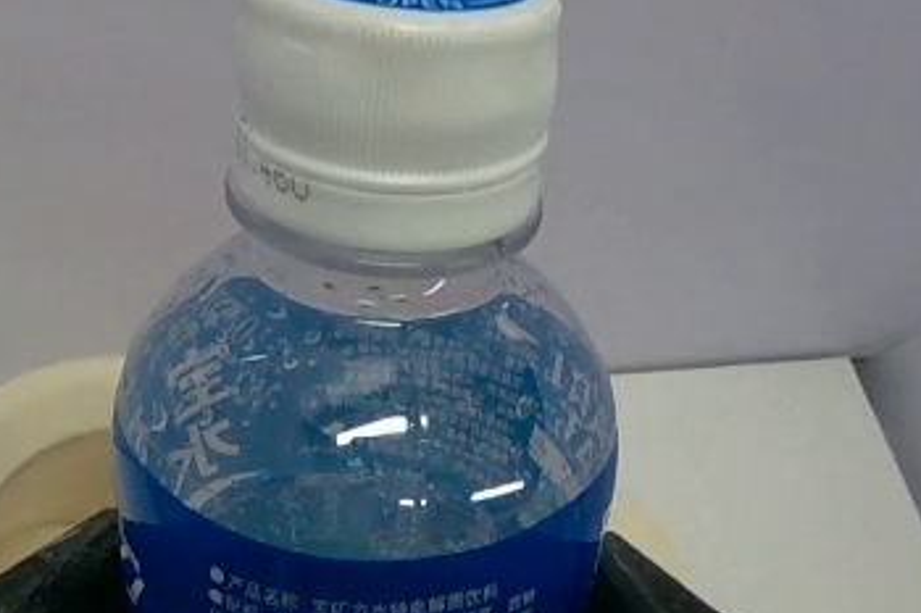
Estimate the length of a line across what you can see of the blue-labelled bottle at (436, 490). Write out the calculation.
Physical size ≈ 5.4 cm
Endpoints: (122, 490), (611, 490)
Apparent size = 611 - 122 = 489 px
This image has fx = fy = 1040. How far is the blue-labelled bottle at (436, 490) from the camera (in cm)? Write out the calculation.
Depth = focal length * physical size / apparent size = 1040 * 5.4 / 489 = 11.5 cm
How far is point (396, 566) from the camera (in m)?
0.102
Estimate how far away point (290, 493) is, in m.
0.104
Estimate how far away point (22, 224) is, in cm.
35.7
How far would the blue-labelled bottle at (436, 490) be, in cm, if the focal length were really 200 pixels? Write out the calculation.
Depth = focal length * physical size / apparent size = 200 * 5.4 / 489 = 2.2 cm
